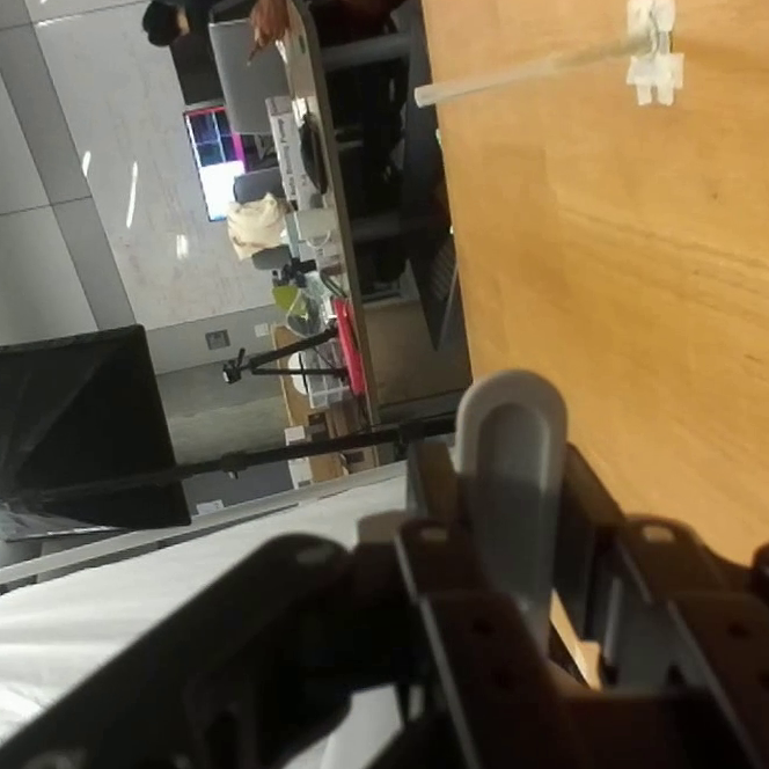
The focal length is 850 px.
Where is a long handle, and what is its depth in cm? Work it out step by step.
Position in the image: (558, 63)
Edges: (414, 98), (655, 39)
Apparent size = √((655 − 414)² + (98 − 39)²) = 248 px
True size ≈ 10.0 cm
Depth = focal length × true size ÷ apparent size = 850 × 10.0 ÷ 248 = 34.3 cm
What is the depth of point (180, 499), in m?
1.532
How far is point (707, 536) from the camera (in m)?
0.385
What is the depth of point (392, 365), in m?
3.163
